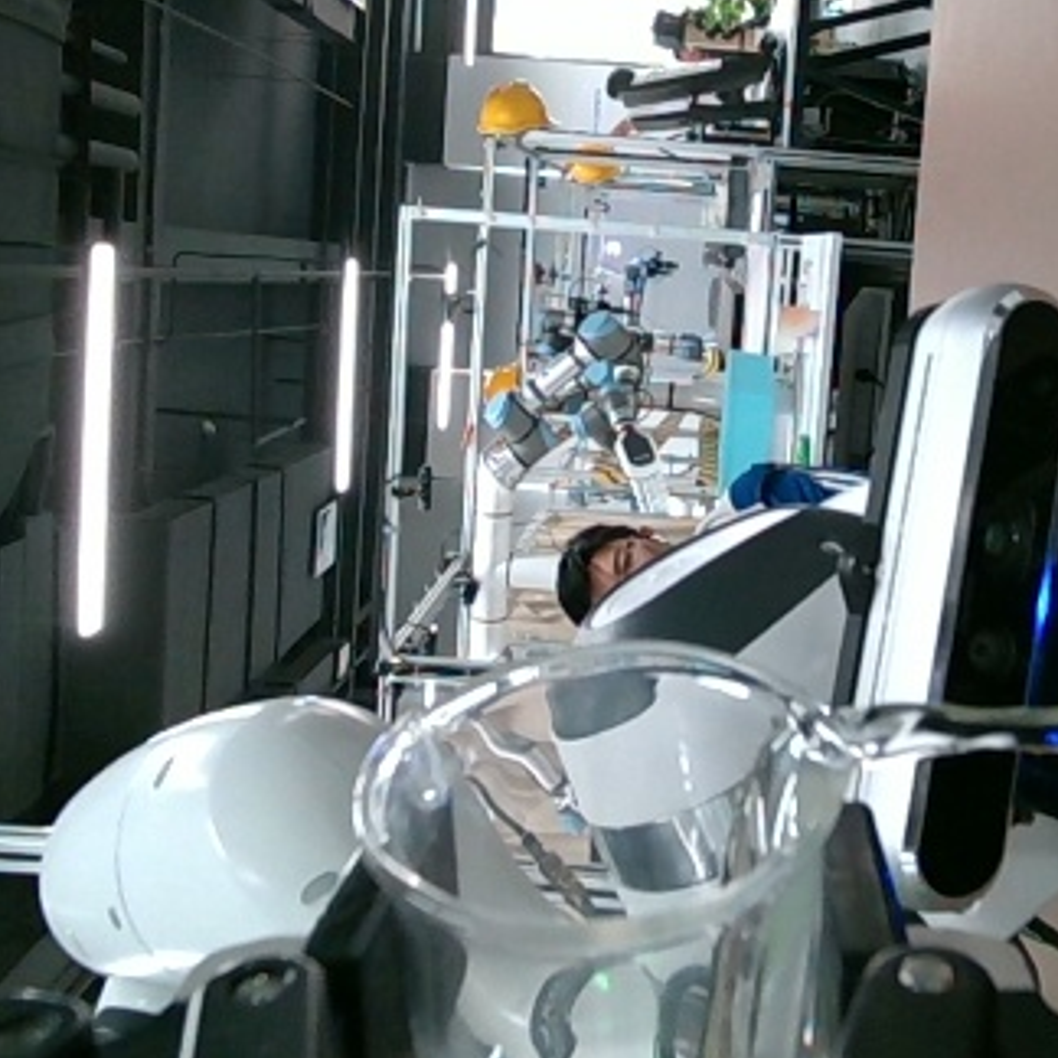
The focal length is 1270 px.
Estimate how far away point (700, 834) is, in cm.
15.7
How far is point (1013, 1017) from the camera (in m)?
0.117
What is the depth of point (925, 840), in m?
0.219
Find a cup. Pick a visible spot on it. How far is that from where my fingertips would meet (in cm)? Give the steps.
Where the fingertips would meet: pixel (629, 856), depth ≈ 16.4 cm
Cup: pixel (592, 834), depth ≈ 15.7 cm
Ahead = object depth − fingertip depth = 15.7 − 16.4 = -0.7 cm
Right of the fingertips ≈ -0.4 cm
Down from the fingertips ≈ -0.5 cm
Total distance = √(ahead² + right² + down²) = √((-0.7)² + (-0.4)² + (-0.5)²) = 0.9 cm
